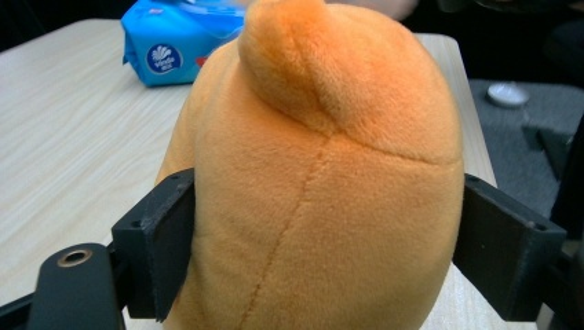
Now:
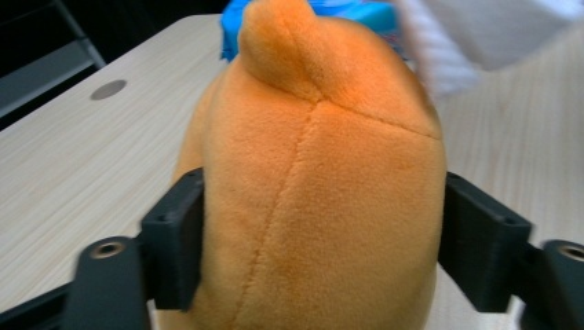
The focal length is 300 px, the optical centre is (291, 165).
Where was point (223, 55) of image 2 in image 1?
[125, 59]
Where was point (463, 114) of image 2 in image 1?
hidden
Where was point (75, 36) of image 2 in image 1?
out of view
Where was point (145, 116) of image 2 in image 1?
[27, 122]
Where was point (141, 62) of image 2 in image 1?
[25, 63]
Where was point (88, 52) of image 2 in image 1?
out of view
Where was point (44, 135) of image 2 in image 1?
out of view
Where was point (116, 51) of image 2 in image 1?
out of view
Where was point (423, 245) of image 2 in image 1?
moved
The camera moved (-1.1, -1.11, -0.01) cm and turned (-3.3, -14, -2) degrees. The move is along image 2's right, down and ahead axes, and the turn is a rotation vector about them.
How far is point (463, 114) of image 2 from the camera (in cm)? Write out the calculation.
Match in image 1: hidden, so can't triangulate
Depth: about 23.1 cm
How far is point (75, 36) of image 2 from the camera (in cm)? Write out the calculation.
Match in image 1: out of view, so can't triangulate
Depth: about 162.3 cm
